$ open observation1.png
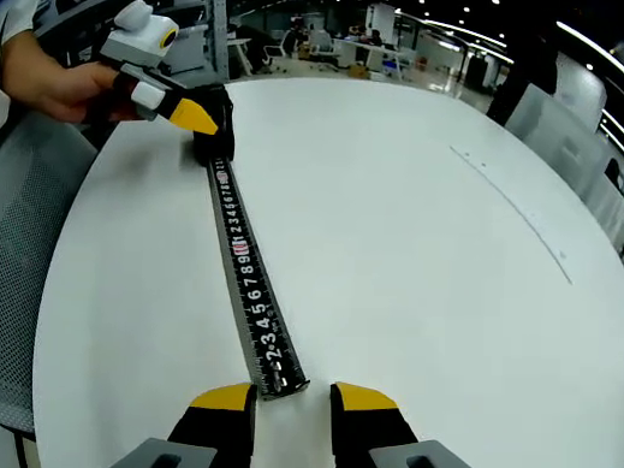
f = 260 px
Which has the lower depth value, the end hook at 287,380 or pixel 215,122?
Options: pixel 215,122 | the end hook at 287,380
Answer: the end hook at 287,380
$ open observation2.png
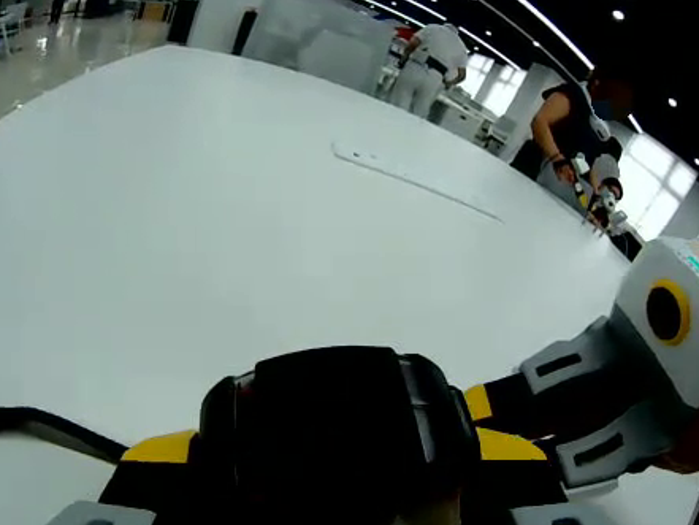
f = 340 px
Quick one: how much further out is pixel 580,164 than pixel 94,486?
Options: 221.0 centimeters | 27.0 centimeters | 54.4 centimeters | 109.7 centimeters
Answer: 109.7 centimeters
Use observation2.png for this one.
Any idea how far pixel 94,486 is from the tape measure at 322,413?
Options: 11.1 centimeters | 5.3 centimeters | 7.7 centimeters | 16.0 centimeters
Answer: 11.1 centimeters
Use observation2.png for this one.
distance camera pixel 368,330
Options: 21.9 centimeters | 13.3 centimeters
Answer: 21.9 centimeters
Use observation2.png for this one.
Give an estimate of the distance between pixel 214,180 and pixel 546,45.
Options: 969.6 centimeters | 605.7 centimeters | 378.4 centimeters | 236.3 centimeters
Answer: 605.7 centimeters
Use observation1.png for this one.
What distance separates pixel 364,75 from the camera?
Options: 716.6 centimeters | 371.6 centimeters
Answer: 371.6 centimeters
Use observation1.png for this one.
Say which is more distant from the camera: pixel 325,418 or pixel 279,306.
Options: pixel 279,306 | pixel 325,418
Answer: pixel 279,306
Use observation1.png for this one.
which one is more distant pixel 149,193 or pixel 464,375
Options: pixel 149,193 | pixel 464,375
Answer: pixel 149,193
